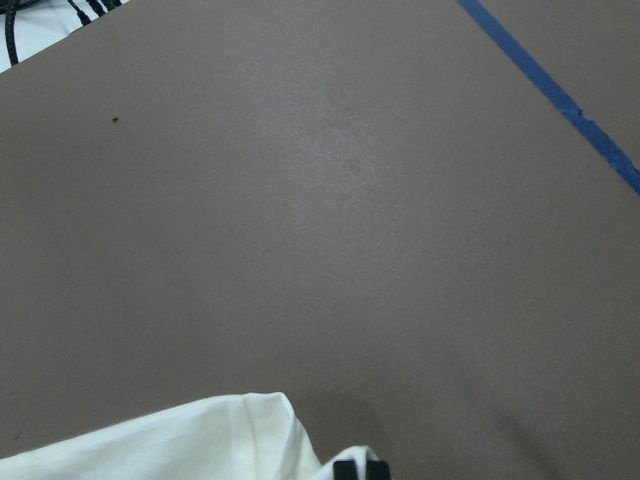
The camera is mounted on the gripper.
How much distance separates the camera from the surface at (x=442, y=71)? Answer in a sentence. From where the picture was taken, the surface at (x=442, y=71) is about 264 millimetres away.
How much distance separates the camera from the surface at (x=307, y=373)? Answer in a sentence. From where the picture was taken, the surface at (x=307, y=373) is about 218 millimetres away.
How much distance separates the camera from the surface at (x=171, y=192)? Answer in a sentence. From where the picture was taken, the surface at (x=171, y=192) is about 258 millimetres away.
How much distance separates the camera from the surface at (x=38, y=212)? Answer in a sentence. From where the picture was taken, the surface at (x=38, y=212) is about 262 millimetres away.
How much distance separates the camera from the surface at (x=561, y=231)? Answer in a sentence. From where the picture was taken, the surface at (x=561, y=231) is about 227 millimetres away.
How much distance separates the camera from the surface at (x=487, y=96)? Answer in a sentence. From where the picture was taken, the surface at (x=487, y=96) is about 255 millimetres away.
